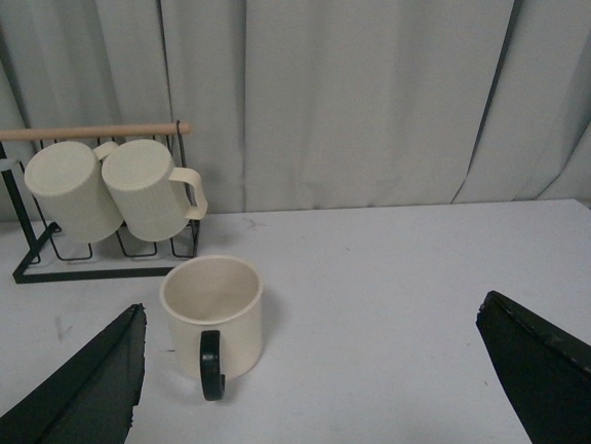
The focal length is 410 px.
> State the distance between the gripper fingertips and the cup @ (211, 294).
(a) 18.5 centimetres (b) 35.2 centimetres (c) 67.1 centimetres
(b) 35.2 centimetres
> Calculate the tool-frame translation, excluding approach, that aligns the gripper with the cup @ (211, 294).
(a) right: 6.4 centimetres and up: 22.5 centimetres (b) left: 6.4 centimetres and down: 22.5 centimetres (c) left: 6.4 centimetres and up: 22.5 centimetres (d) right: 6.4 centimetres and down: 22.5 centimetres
(b) left: 6.4 centimetres and down: 22.5 centimetres
